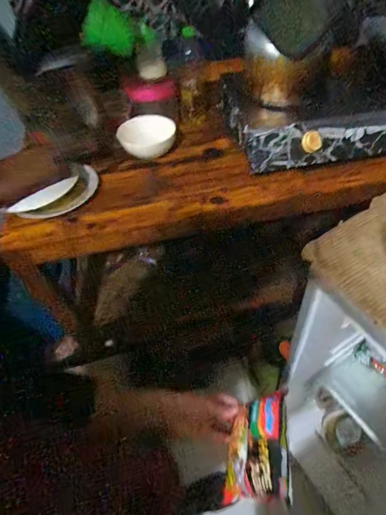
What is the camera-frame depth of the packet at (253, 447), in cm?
45.5
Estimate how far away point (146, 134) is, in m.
0.865
